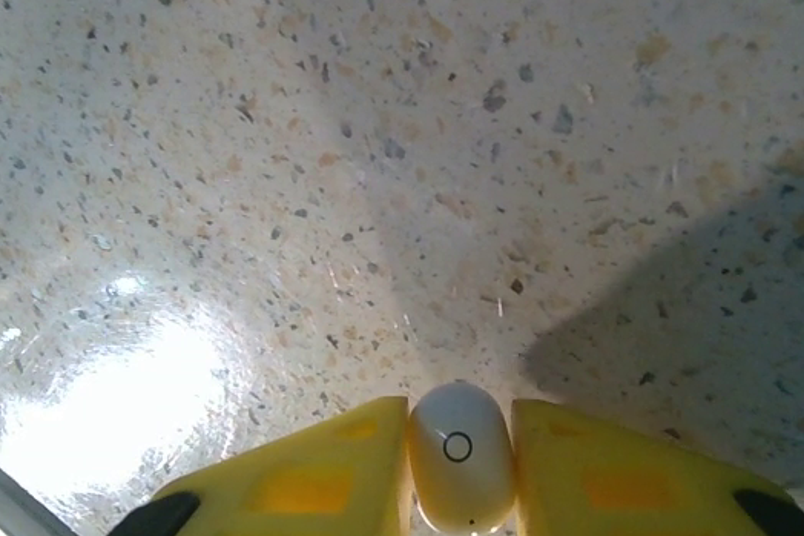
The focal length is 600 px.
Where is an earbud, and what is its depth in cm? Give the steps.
Position in the image: (459, 464)
Endpoints: (447, 384), (476, 535)
Size in the image = sqrt((476 - 447)^2 + (535 - 384)^2) = 154 px
Actual size: about 2.2 cm
Depth = focal length * actual size / size in the image = 600 * 2.2 / 154 = 8.6 cm
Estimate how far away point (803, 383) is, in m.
0.07
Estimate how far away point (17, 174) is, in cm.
14.3
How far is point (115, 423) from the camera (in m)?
0.16
